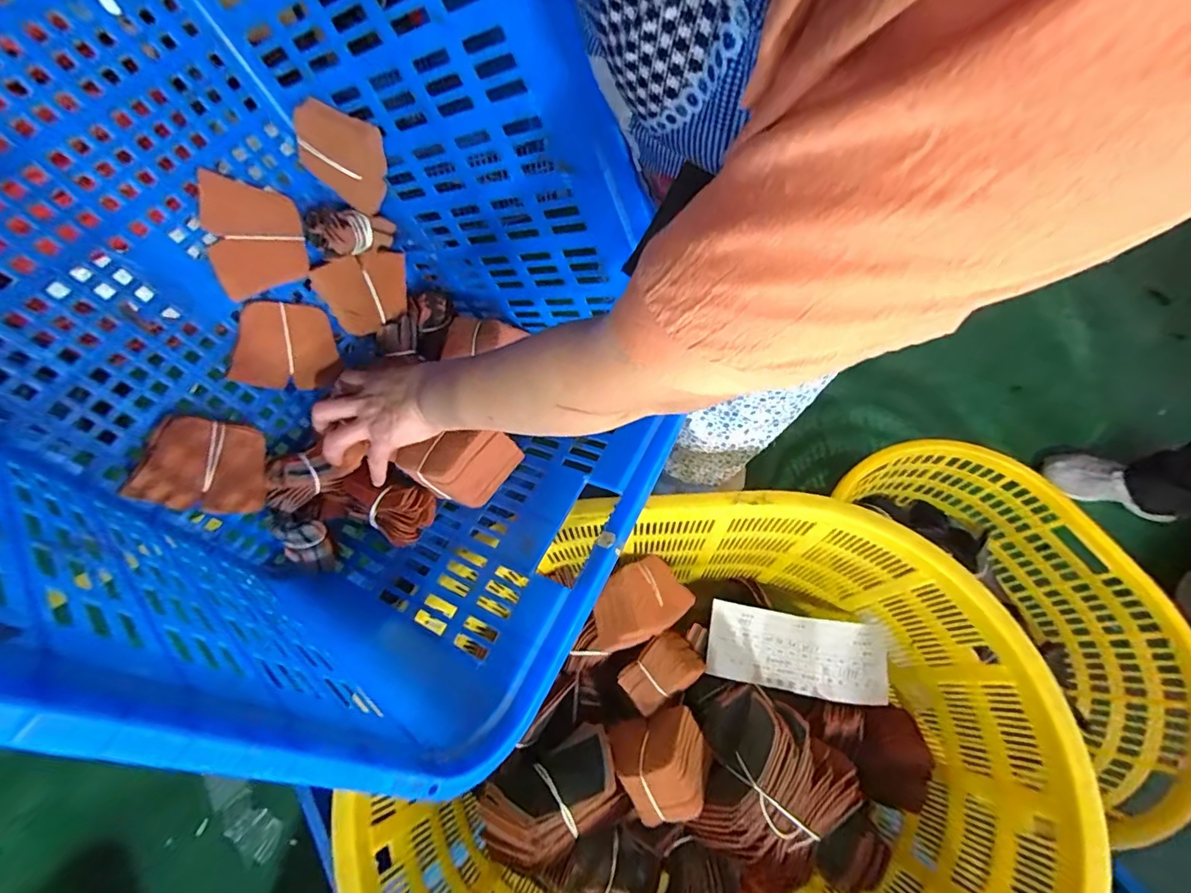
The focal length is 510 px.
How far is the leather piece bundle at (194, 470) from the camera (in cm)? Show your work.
Edges: (121, 487), (267, 487)
True size ≈ 13.1 cm
Apparent size = 267 - 121 = 146 px
Distance from the camera = focal length × true size / apparent size = 510 × 13.1 / 146 = 45.8 cm
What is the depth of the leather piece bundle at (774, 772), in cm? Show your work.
Edges: (752, 684), (752, 864)
True size ≈ 19.5 cm
Apparent size = 864 - 684 = 180 px
Distance from the camera = focal length × true size / apparent size = 510 × 19.5 / 180 = 55.2 cm
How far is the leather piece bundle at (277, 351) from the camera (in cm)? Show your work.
Edges: (229, 363), (342, 363)
True size ≈ 11.3 cm
Apparent size = 342 - 229 = 113 px
Distance from the camera = focal length × true size / apparent size = 510 × 11.3 / 113 = 51.0 cm
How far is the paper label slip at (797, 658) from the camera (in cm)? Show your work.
Edges: (707, 641), (887, 667)
True size ≈ 22.9 cm
Apparent size = √((887 - 707)² + (667 - 641)²) = 182 px
Distance from the camera = focal length × true size / apparent size = 510 × 22.9 / 182 = 64.2 cm
